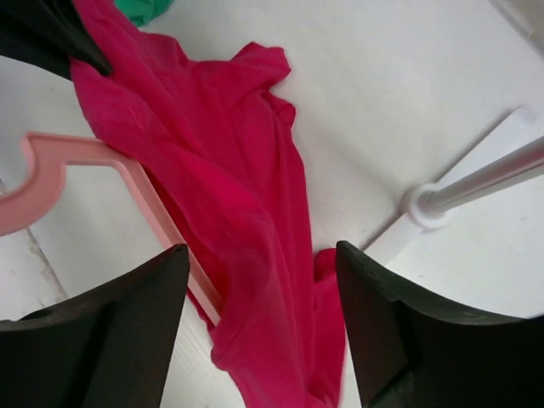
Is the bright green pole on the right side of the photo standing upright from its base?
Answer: The pole on the right is not bright green; it is whitish-grey.
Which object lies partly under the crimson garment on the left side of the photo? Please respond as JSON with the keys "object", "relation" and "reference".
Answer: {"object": "hanger", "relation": "partly under", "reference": "crimson garment"}
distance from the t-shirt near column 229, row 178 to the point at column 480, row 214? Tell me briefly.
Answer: Best guess: 33.7 cm.
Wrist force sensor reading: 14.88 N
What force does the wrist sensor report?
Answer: 14.88 N
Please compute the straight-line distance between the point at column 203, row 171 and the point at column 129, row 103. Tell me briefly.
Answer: Roughly 6.7 cm in a straight line.
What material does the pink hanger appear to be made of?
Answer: Plastic
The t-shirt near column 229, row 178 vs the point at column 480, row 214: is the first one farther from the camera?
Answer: no
